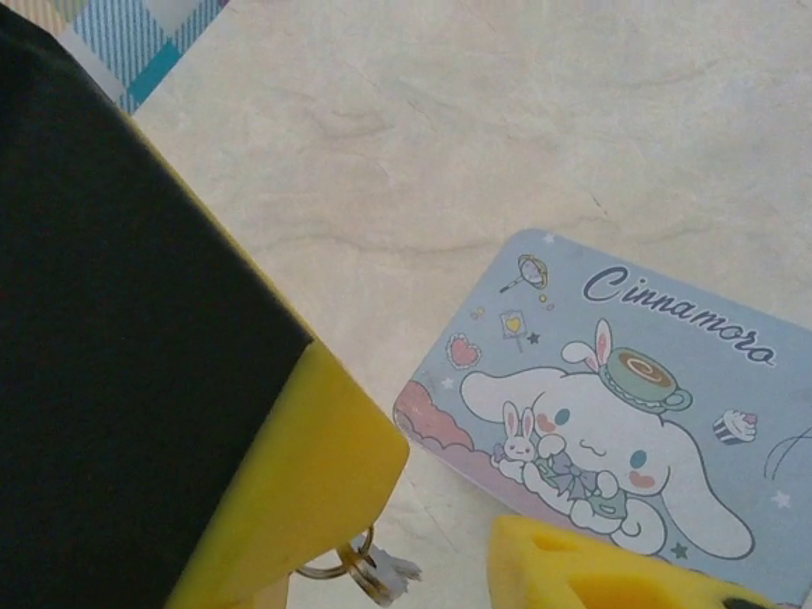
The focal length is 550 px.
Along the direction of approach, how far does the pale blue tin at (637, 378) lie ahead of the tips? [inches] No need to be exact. Approximately 6 in.
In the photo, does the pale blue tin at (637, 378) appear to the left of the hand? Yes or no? No.
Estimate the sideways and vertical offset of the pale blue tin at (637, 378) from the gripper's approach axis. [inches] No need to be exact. 4 in to the right / 2 in down.
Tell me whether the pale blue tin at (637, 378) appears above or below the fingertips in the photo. Above.
